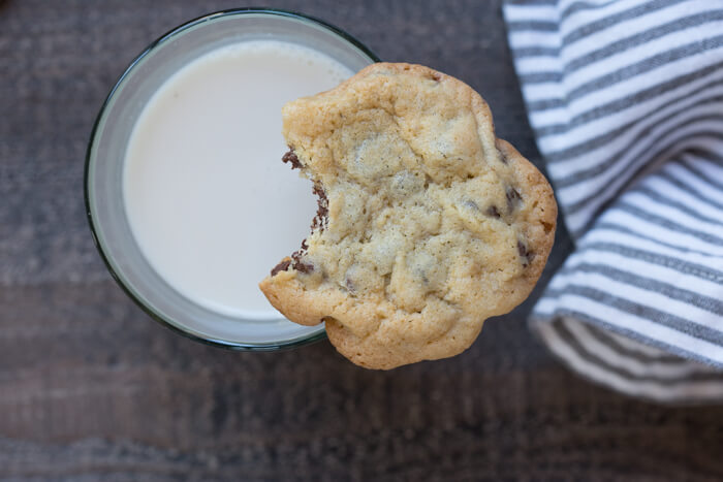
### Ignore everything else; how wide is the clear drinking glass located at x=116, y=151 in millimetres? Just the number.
80

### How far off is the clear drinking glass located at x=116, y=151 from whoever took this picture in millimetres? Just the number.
279

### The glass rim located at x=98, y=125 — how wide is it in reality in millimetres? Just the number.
79

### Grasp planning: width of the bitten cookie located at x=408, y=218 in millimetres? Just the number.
66

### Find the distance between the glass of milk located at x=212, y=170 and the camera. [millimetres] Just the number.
277

